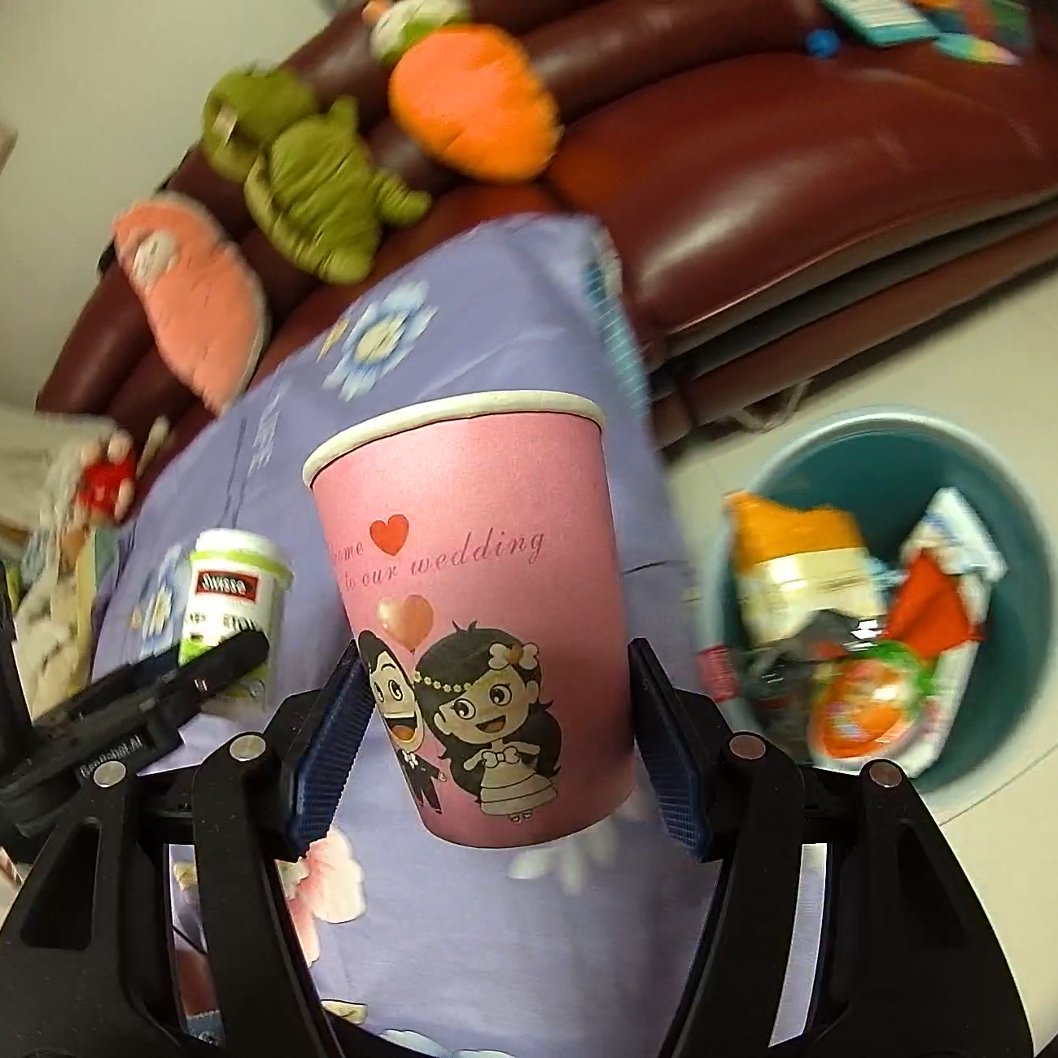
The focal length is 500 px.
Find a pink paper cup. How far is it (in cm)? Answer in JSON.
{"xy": [467, 523], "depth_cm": 8.2}
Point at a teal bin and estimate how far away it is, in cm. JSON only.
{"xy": [870, 465], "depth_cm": 25.7}
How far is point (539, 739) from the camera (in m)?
0.084
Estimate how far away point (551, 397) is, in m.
0.087
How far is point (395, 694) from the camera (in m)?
0.090
